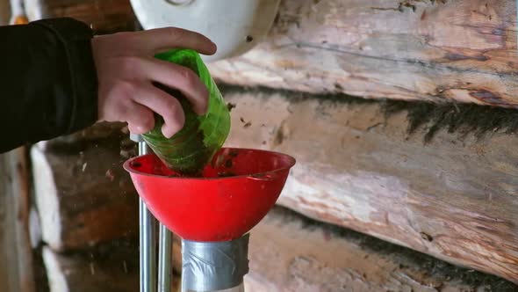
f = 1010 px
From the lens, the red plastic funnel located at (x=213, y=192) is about 103.5 centimetres away.
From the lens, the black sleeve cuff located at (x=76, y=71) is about 94.6 centimetres away.
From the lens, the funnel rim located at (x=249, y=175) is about 104.0 centimetres away.
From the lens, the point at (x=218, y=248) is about 110.2 centimetres away.
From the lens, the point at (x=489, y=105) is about 116.9 centimetres away.
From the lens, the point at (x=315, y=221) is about 147.1 centimetres away.
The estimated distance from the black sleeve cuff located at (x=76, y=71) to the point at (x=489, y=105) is 49.0 centimetres.
